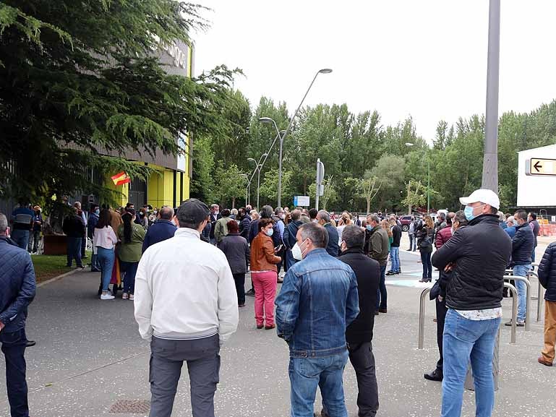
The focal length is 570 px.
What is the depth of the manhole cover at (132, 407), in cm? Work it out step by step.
Endpoints: (110, 407), (149, 407)
Physical size ~ 36.3 cm
Apparent size = 149 - 110 = 39 px
Distance from the camera = focal length * physical size / apparent size = 570 * 36.3 / 39 = 530.5 cm
